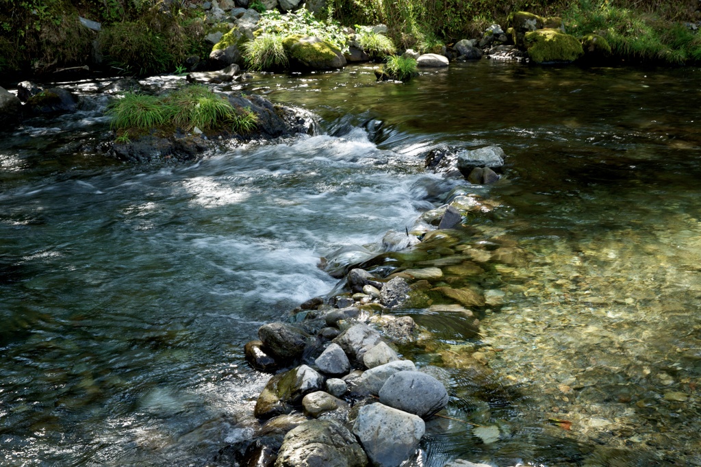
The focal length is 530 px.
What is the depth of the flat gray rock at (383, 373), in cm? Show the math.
Opposite edges: (365, 387), (409, 360)
Physical size ≈ 28.2 cm
Size in the image = √((409 − 365)² + (387 − 360)²) = 52 px
Distance from the camera = focal length × physical size / size in the image = 530 × 28.2 / 52 = 287.4 cm
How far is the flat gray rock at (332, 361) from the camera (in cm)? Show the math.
Opposite edges: (325, 349), (348, 372)
Physical size ≈ 18.7 cm
Size in the image = √((348 − 325)² + (372 − 349)²) = 33 px
Distance from the camera = focal length × physical size / size in the image = 530 × 18.7 / 33 = 300.3 cm
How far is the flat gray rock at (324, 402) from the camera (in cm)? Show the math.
Opposite edges: (305, 415), (342, 400)
Physical size ≈ 20.6 cm
Size in the image = √((342 − 305)² + (415 − 400)²) = 40 px
Distance from the camera = focal length × physical size / size in the image = 530 × 20.6 / 40 = 272.9 cm
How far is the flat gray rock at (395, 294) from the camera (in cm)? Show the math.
Opposite edges: (380, 290), (410, 290)
Physical size ≈ 21.6 cm
Size in the image = 410 − 380 = 30 px
Distance from the camera = focal length × physical size / size in the image = 530 × 21.6 / 30 = 381.6 cm
